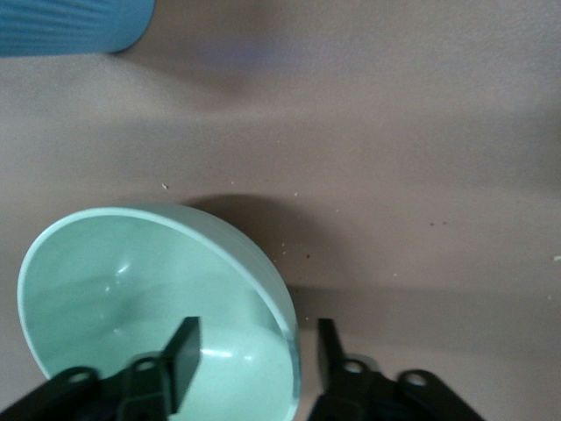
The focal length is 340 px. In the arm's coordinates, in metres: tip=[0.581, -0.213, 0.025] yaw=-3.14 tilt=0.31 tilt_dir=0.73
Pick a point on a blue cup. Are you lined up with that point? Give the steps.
Blue cup: at (36, 26)
Going straight down, the gripper lands at: (271, 310)
Offset right in the image ≈ -0.056 m
Offset up in the image ≈ 0.130 m
Image right, in the arm's axes = (cos(yaw), sin(yaw)) = (cos(-3.14), sin(-3.14)) = (-1.000, -0.002)
Image up, in the arm's axes = (-sin(yaw), cos(yaw)) = (0.002, -1.000)
Move = offset right * image right + offset up * image up = -0.056 * (-1.000, -0.002) + 0.130 * (0.002, -1.000) = (0.056, -0.130) m
Goal = tip + move = (0.581, -0.213) + (0.056, -0.130) = (0.637, -0.343) m
Distance to move = sqrt(0.056^2 + (-0.130)^2) = 0.142 m
Lined up (within 0.02 m)? 0.142 >= 0.02, so no
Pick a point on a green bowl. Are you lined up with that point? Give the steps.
Green bowl: at (111, 276)
Going straight down, the gripper lands at: (271, 310)
Offset right in the image ≈ -0.091 m
Offset up in the image ≈ 0.013 m
Image right, in the arm's axes = (cos(yaw), sin(yaw)) = (cos(-3.14), sin(-3.14)) = (-1.000, -0.002)
Image up, in the arm's axes = (-sin(yaw), cos(yaw)) = (0.002, -1.000)
Move = offset right * image right + offset up * image up = -0.091 * (-1.000, -0.002) + 0.013 * (0.002, -1.000) = (0.091, -0.013) m
Goal = tip + move = (0.581, -0.213) + (0.091, -0.013) = (0.672, -0.226) m
Distance to move = sqrt(0.091^2 + (-0.013)^2) = 0.092 m
Lined up (within 0.02 m)? 0.092 >= 0.02, so no
